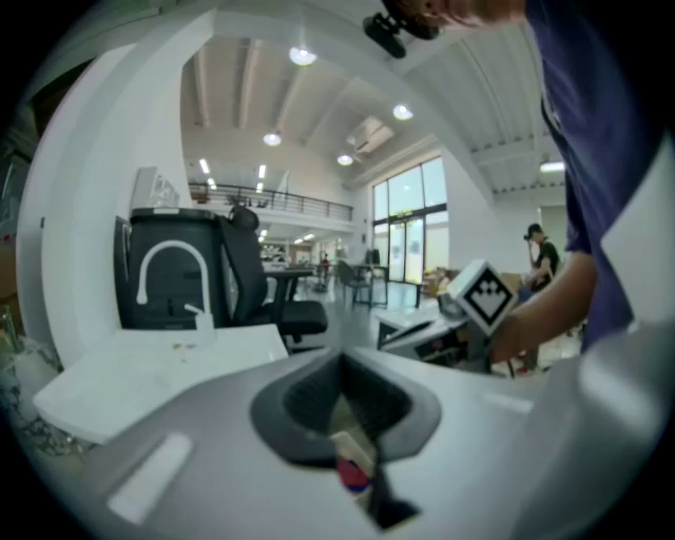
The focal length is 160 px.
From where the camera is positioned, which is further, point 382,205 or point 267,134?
point 382,205

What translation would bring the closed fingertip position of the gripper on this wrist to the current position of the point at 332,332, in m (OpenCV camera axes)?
(-0.081, 0.596, 1.569)

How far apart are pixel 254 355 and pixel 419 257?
5274mm

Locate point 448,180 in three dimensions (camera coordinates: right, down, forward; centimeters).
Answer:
(301.7, -256.6, 352.9)

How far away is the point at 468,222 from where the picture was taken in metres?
3.253

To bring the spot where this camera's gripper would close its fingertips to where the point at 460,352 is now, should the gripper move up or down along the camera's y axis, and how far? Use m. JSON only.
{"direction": "down", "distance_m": 0.057}

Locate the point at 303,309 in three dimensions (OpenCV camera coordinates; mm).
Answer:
(-235, 234, 1004)

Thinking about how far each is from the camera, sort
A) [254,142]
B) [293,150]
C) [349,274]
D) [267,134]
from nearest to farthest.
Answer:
[349,274] < [267,134] < [254,142] < [293,150]

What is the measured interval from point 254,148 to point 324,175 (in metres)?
2.940

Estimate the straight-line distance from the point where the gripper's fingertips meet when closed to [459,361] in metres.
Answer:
0.191

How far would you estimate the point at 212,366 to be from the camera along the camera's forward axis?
354 millimetres

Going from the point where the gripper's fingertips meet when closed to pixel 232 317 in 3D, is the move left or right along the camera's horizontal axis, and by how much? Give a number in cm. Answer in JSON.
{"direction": "left", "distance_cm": 58.9}

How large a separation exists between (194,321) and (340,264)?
212.3cm

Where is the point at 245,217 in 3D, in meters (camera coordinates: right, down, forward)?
(-0.607, -0.360, 0.910)

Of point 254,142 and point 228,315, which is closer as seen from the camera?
point 228,315

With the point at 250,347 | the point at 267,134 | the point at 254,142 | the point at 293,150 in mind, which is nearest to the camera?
the point at 250,347

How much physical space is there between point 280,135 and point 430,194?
5.203 meters

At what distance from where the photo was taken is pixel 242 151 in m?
4.277

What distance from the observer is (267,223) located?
564.0 centimetres

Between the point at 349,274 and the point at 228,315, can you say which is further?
the point at 349,274

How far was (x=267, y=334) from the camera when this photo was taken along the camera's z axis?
0.557 m

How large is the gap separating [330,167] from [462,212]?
541.0 centimetres

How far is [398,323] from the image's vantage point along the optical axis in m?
0.762

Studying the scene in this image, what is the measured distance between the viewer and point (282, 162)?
5145 millimetres

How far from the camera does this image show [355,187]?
6702mm

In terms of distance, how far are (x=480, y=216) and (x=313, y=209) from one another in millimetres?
5661

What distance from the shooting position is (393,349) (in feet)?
0.643
